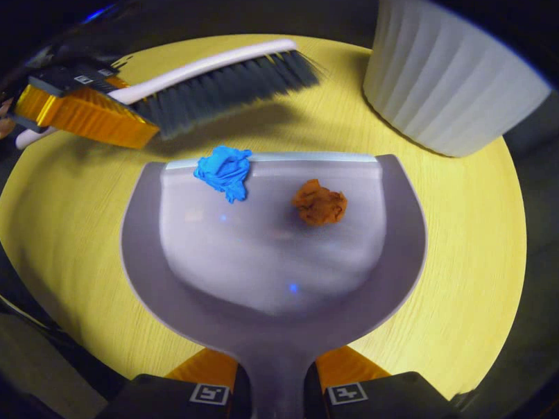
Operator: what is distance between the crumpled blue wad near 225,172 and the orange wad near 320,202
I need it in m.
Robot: Roughly 0.077 m.
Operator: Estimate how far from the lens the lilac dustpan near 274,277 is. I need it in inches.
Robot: 6.3 in from the camera.
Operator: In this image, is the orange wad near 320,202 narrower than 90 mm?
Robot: Yes.
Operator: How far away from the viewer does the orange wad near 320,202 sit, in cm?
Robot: 16.3 cm.
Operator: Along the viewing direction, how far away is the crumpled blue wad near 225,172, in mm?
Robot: It's about 163 mm away.
